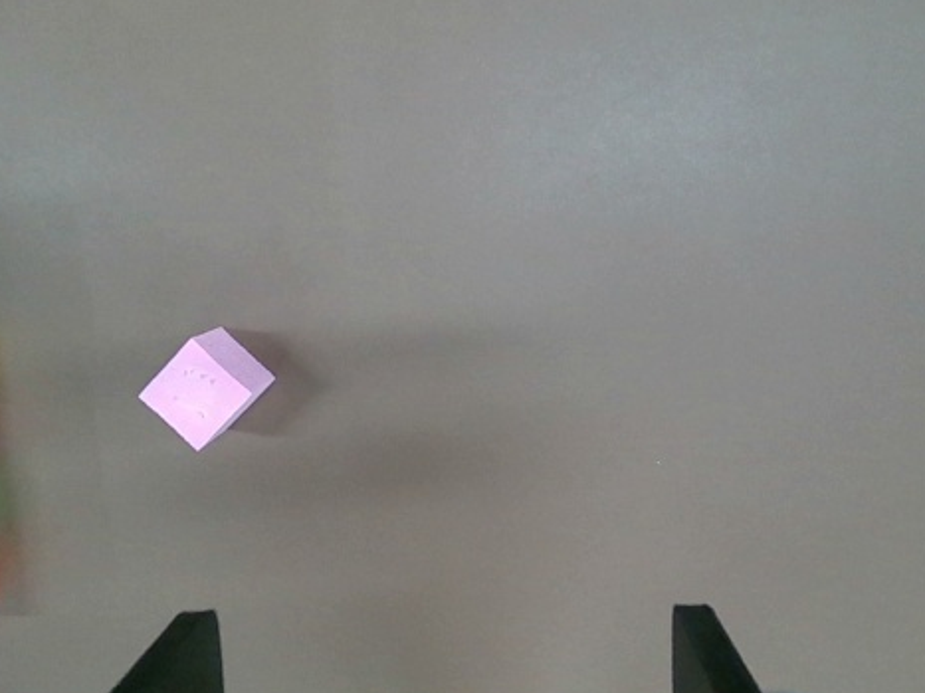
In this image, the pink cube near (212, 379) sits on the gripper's left.
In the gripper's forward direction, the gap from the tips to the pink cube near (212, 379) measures 397 mm.
